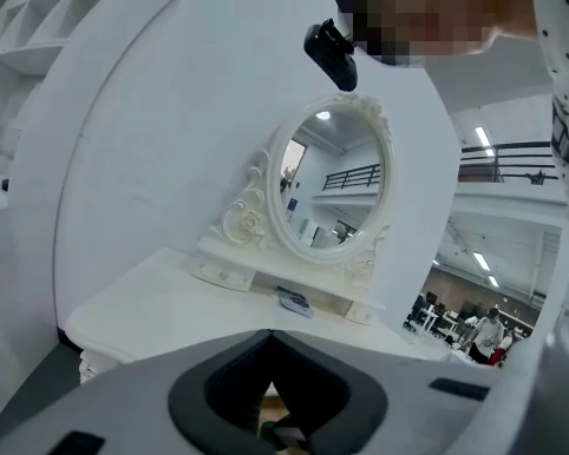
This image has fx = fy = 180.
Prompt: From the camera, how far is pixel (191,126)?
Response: 52.2 centimetres.

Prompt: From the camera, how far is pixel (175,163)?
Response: 52.3 centimetres.

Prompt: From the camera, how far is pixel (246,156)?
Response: 58.3 centimetres.

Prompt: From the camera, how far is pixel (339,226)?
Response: 71.1 centimetres.

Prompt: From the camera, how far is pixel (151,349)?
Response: 17.4 centimetres.

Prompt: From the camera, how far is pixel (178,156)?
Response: 52.3 centimetres.

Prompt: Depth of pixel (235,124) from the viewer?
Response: 56.0 centimetres.

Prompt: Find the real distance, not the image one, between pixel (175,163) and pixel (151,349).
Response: 55.0 centimetres.

